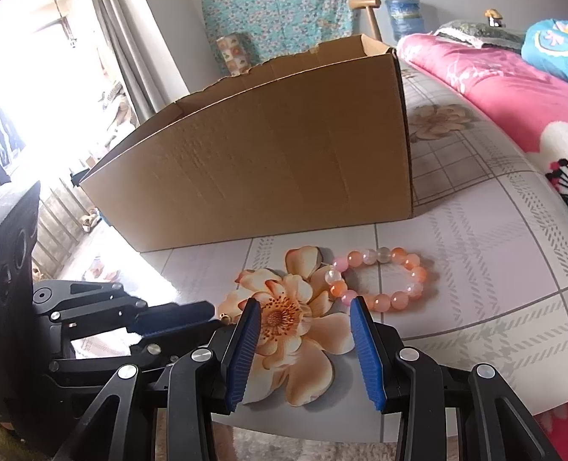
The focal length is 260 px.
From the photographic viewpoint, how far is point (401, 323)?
0.389ft

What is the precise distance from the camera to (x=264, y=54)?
1791mm

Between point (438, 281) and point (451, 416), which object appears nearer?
point (451, 416)

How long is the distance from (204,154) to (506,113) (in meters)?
0.305

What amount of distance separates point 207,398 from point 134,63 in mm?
2116

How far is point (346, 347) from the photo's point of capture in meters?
0.123

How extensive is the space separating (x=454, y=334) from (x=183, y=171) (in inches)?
7.50

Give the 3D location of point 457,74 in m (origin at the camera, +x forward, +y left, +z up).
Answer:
(0.303, -0.277, 0.266)

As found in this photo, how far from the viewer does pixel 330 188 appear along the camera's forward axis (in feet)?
0.524

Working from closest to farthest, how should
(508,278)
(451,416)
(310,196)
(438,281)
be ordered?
(451,416) → (508,278) → (438,281) → (310,196)

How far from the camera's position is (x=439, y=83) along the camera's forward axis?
309 millimetres

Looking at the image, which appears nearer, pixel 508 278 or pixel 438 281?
pixel 508 278

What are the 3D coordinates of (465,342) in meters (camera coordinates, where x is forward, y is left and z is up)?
(0.092, -0.084, -0.052)

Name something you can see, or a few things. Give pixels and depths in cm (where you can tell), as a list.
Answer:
- blue flowered cloth [280, 6]
- bead bracelet [380, 278]
- cardboard box [258, 175]: 16.2 cm
- tablecloth [492, 269]: 10.4 cm
- pink flowered blanket [534, 104]

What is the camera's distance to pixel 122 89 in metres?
1.598

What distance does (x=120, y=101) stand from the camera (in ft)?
5.298

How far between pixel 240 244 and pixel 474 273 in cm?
17.3

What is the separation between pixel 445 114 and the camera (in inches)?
8.84
